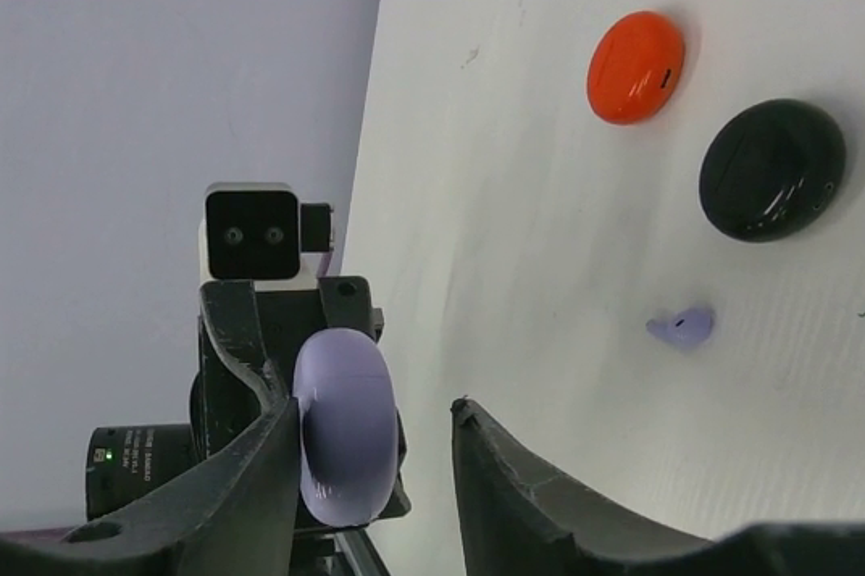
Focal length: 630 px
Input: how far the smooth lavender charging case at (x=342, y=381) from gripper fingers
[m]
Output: 0.013 meters
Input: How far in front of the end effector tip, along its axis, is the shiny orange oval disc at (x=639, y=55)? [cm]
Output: 18.7 centimeters
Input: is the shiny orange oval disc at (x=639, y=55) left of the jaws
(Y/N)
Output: N
